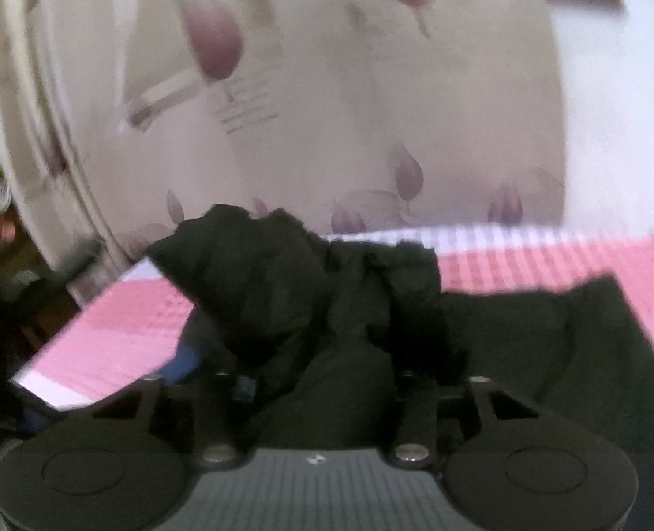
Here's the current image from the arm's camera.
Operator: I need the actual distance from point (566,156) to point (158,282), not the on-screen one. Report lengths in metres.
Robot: 0.722
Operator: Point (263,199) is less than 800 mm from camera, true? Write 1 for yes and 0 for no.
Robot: 1
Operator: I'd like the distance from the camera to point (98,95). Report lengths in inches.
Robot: 19.5
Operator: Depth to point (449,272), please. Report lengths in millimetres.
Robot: 386
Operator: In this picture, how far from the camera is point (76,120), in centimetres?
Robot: 50.2
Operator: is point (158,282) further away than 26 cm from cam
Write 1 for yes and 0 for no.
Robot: 1
